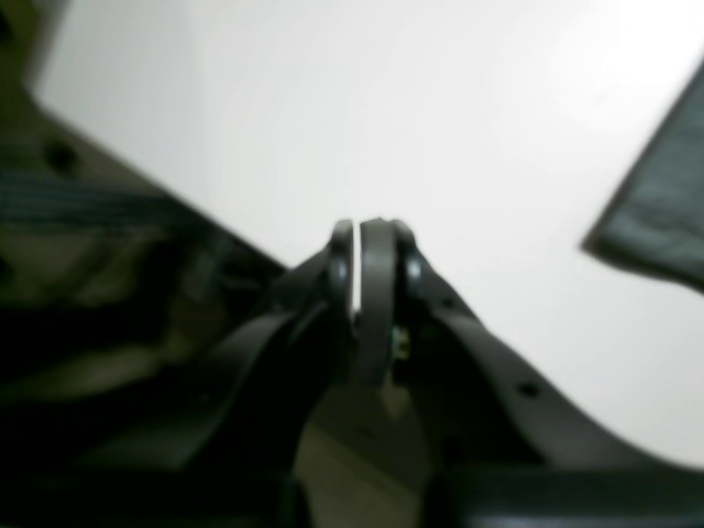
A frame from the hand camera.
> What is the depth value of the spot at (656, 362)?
~131 mm
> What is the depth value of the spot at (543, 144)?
~138 mm
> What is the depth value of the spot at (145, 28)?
~181 mm
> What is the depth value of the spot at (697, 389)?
~128 mm
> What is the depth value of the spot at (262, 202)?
~170 mm
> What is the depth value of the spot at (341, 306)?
~100 mm
